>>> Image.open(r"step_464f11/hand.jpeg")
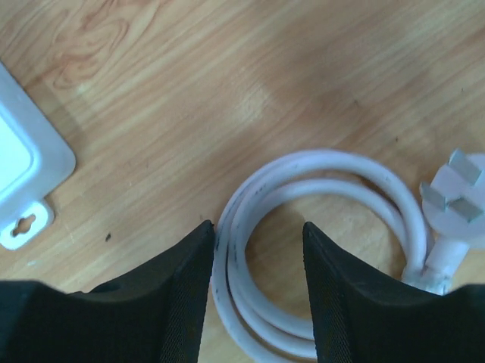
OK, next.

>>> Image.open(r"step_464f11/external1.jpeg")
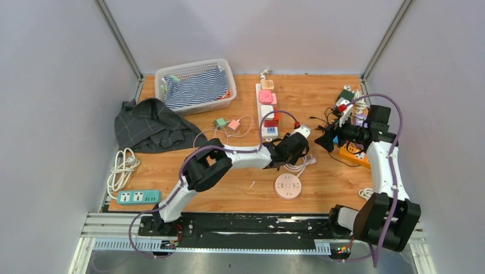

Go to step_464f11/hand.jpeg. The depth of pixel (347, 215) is 15 centimetres.
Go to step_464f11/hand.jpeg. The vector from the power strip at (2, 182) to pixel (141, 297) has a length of 10 centimetres.
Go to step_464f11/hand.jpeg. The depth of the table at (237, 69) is 15 centimetres.
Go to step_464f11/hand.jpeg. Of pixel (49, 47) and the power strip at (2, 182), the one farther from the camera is pixel (49, 47).
